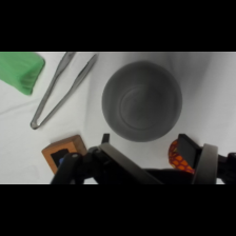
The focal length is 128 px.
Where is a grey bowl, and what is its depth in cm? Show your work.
Location: (141, 100)
Edges: (113, 130), (170, 73)
Span in pixels = √((170 − 113)² + (130 − 73)²) = 81 px
Physical span ≈ 14.8 cm
Depth = focal length × physical span / span in pixels = 128 × 14.8 / 81 = 23.4 cm
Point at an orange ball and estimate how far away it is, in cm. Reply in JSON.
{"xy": [176, 158], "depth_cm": 26.5}
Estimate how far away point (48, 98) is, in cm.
30.6
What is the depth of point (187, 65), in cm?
25.5
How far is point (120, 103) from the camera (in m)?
0.24
